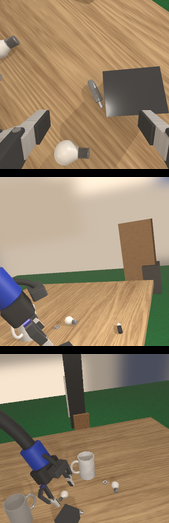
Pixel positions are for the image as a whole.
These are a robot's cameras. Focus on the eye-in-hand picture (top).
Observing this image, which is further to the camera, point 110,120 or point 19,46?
point 19,46

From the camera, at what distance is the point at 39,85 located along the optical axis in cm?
21.4

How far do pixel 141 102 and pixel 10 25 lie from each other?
0.907ft

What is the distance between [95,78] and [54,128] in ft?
0.33

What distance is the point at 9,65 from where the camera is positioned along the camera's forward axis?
0.23 meters

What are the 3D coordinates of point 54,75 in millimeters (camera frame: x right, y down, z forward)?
(-51, -16, 214)

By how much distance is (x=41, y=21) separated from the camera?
24.5 cm

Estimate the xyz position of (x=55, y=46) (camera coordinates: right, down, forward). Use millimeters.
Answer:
(-52, -68, 227)

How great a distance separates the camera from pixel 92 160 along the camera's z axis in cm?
17.4

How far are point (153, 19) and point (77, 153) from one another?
0.812ft

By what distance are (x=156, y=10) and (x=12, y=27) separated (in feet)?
0.89

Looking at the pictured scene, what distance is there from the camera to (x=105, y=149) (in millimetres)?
174

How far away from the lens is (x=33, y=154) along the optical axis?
18.9 centimetres

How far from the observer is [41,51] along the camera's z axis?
229 mm

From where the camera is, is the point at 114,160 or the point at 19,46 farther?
the point at 19,46

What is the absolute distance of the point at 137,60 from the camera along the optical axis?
0.20 metres
